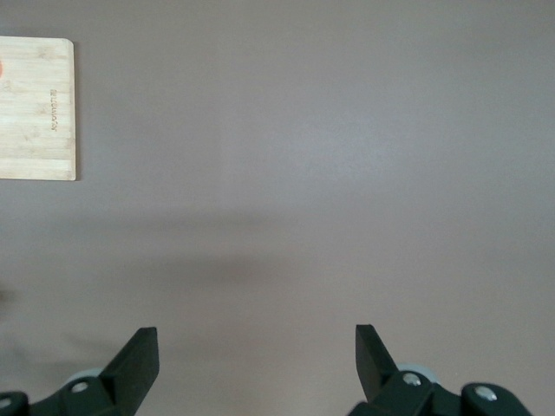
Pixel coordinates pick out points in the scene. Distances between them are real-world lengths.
> Distance of pixel 279,238 relative to pixel 207,224? A rough figure will do.
Looks like 131 mm.
> What is the distance between the camera and pixel 279,238? A rough figure will do.
600 mm, roughly.
> Estimate the real-world distance between pixel 409,67 and pixel 358,224. A rough figure will do.
Approximately 283 mm.
> Estimate the distance from the camera to pixel 520,186. A rough figure will do.
Pixel 520,186 sits about 585 mm away.
> Give me the depth of pixel 352,257. A rough figure will do.
Roughly 602 mm from the viewpoint.
> Under 1000 mm from the camera, pixel 409,67?
Yes
> How much distance lies between pixel 520,186 and pixel 310,139, point to point? A rough figure will do.
It comes to 379 mm.
